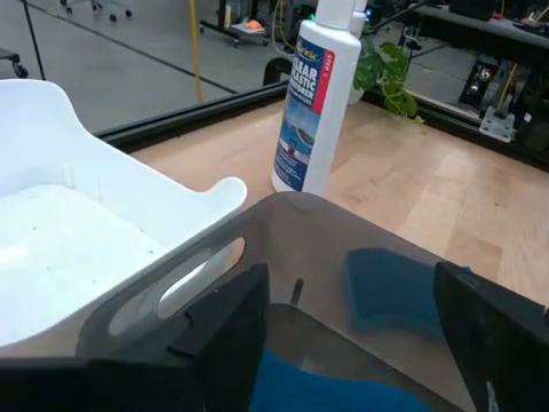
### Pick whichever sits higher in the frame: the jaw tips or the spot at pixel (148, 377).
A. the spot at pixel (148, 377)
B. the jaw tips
B. the jaw tips

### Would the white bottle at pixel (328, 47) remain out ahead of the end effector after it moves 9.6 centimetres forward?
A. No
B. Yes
B. Yes

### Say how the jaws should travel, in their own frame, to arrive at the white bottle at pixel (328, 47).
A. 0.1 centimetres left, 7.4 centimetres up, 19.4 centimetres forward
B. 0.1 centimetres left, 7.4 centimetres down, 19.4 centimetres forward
A. 0.1 centimetres left, 7.4 centimetres up, 19.4 centimetres forward

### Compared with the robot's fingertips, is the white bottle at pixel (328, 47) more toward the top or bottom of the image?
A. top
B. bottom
A. top

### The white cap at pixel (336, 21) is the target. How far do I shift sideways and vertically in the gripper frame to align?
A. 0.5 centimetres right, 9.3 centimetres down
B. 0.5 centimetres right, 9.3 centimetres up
B. 0.5 centimetres right, 9.3 centimetres up

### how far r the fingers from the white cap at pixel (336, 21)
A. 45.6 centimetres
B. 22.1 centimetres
B. 22.1 centimetres

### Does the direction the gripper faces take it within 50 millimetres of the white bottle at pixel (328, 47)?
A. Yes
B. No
B. No

